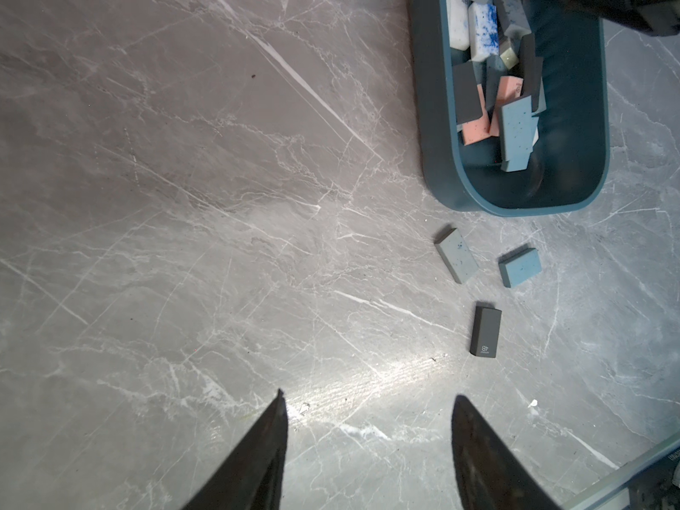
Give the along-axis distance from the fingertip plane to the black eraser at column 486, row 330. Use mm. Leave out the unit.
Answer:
153
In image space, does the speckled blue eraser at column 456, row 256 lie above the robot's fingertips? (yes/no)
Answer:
yes
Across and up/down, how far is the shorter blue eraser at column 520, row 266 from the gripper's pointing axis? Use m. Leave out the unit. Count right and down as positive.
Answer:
[0.151, 0.057]
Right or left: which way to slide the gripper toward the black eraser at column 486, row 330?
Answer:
right
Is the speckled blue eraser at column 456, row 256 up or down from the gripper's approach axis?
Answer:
down
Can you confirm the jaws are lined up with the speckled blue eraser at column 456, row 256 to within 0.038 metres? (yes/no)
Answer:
no
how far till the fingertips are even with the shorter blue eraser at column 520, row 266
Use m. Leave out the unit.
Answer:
0.190
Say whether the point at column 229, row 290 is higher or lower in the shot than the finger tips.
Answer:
higher
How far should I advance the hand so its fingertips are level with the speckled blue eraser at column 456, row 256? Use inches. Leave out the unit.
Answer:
6.8
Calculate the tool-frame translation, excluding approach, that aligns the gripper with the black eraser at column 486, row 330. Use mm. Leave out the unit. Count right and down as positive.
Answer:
[111, 102]
